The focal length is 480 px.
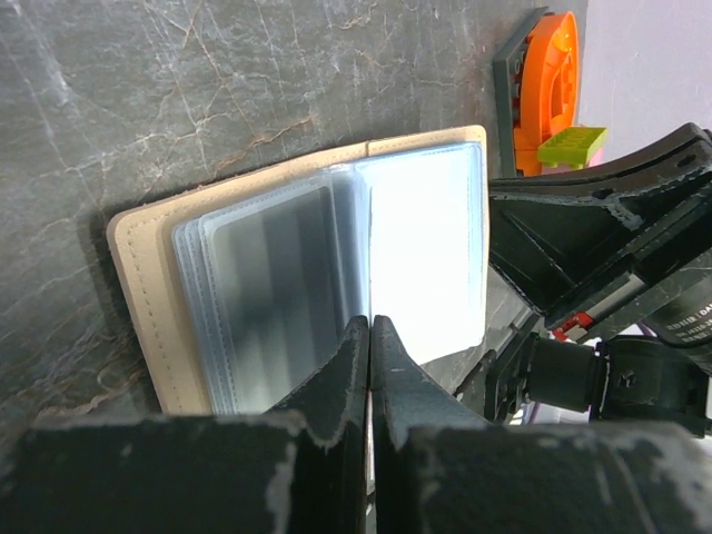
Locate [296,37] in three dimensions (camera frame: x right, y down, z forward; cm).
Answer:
(-1.9, -7.3, 15.3)

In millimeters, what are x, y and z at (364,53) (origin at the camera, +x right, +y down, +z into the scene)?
(3, -82, 185)

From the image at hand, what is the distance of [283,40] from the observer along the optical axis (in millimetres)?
148

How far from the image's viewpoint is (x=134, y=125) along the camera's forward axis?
11.2cm

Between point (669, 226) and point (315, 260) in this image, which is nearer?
point (315, 260)

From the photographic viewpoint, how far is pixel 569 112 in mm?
396

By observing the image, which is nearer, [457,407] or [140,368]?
[457,407]

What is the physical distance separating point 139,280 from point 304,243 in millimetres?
51

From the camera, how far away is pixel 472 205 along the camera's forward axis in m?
0.187

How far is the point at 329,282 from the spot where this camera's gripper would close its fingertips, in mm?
21

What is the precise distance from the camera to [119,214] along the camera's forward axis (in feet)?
0.354

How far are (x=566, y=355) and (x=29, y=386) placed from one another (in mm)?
415

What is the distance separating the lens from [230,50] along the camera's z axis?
13.2 centimetres

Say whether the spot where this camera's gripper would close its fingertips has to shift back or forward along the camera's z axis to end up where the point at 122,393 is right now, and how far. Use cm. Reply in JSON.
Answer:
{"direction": "back", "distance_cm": 3.2}

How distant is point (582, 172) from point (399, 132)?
0.292 ft

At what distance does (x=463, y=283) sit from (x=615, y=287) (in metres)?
0.070

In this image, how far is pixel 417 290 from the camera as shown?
0.604 feet

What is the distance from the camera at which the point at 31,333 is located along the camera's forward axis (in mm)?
99

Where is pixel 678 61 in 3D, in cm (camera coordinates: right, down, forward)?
(39.5, -25.2, 56.8)

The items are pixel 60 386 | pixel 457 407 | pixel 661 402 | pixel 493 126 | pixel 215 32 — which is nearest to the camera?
pixel 457 407

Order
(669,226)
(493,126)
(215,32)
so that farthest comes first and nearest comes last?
1. (493,126)
2. (669,226)
3. (215,32)

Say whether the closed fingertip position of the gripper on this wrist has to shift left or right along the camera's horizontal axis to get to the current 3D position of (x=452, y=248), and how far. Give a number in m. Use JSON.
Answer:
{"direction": "right", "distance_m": 0.033}

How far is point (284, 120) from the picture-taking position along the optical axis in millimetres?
153

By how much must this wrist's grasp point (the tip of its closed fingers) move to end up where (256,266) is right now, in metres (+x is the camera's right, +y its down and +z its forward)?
(-0.032, -0.019, -0.015)

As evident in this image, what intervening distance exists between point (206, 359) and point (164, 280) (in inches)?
0.96

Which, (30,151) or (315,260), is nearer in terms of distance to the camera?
(30,151)
